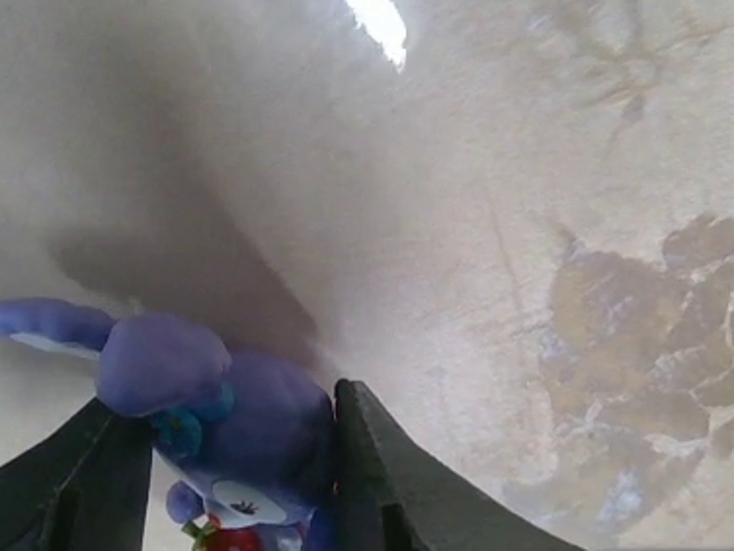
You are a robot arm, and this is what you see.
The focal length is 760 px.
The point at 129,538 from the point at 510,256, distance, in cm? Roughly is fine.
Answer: 9 cm
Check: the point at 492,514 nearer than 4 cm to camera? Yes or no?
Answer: No
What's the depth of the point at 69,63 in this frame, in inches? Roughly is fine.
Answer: 4 in
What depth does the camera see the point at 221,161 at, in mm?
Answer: 130 mm
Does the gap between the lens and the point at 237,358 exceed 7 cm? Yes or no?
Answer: Yes
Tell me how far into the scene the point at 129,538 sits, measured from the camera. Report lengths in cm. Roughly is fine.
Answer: 11 cm
